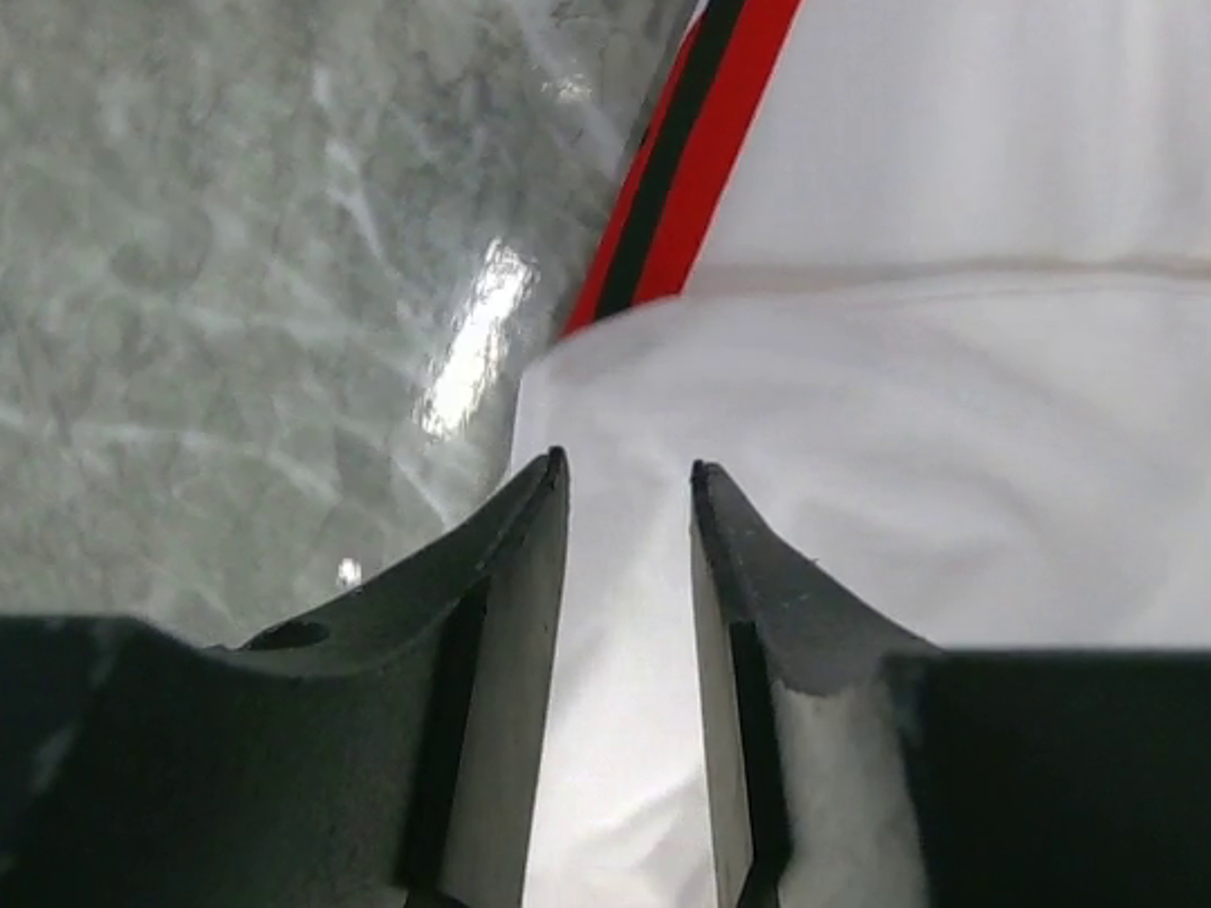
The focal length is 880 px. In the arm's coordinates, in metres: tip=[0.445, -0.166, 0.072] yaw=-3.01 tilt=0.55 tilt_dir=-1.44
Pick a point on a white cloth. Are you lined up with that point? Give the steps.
White cloth: at (1025, 169)
Going straight down, the gripper lands at: (640, 371)
Error right in the image ≈ 0.084 m
Error up in the image ≈ 0.046 m
Image right, in the arm's axes = (cos(yaw), sin(yaw)) = (cos(-3.01), sin(-3.01)) = (-0.991, -0.131)
Image up, in the arm's axes = (-sin(yaw), cos(yaw)) = (0.131, -0.991)
Move = error right × image right + error up × image up = 0.084 × (-0.991, -0.131) + 0.046 × (0.131, -0.991) = (-0.077, -0.057) m
Target = tip + move = (0.445, -0.166) + (-0.077, -0.057) = (0.368, -0.223) m
Length of the move = √((-0.077)² + (-0.057)²) = 0.096 m
Lined up (within 0.02 m)? 0.096 ≥ 0.02, so no
